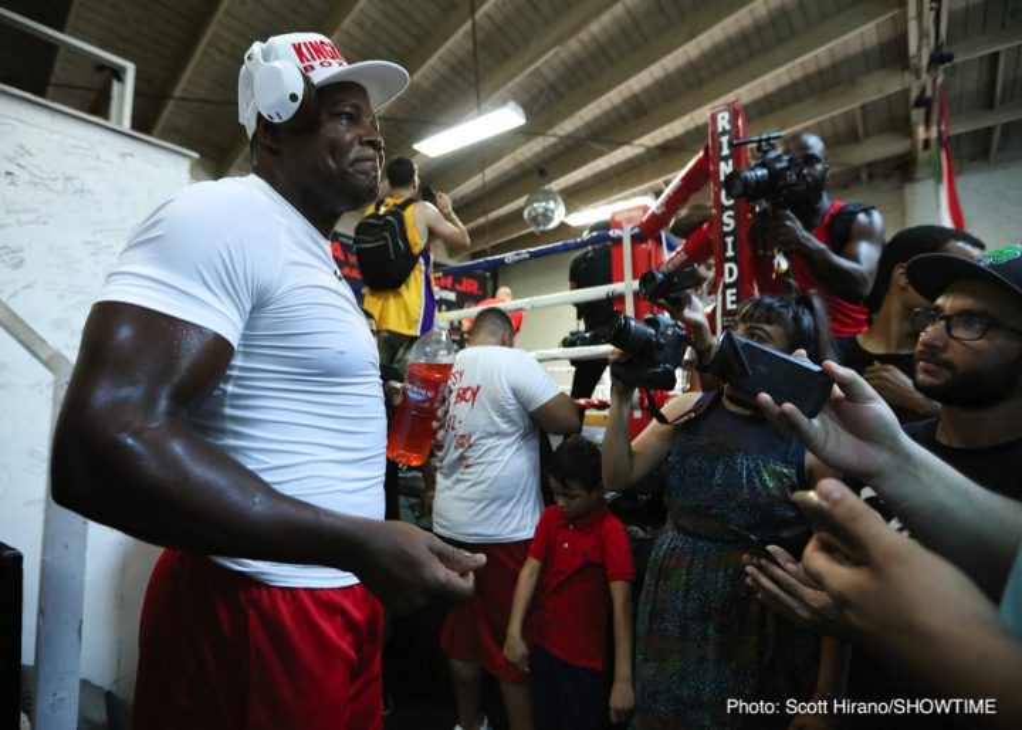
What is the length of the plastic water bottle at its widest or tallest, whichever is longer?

0.283 m

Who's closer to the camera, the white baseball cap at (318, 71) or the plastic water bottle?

the white baseball cap

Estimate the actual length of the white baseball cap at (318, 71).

0.252 m

